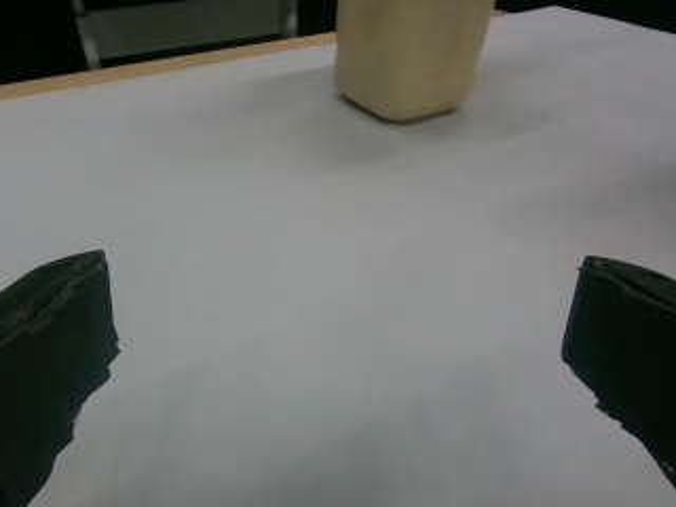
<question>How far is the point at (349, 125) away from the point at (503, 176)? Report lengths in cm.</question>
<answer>roughly 10.7 cm</answer>
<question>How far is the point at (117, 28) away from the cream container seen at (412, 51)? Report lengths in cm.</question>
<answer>roughly 155.4 cm</answer>
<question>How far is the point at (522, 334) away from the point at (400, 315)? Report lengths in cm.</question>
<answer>roughly 4.8 cm</answer>
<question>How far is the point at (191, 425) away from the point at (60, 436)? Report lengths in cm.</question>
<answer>roughly 8.1 cm</answer>
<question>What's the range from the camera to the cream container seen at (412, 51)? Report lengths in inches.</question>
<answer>roughly 11.4 in</answer>
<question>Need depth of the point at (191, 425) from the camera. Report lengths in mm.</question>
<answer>roughly 145 mm</answer>
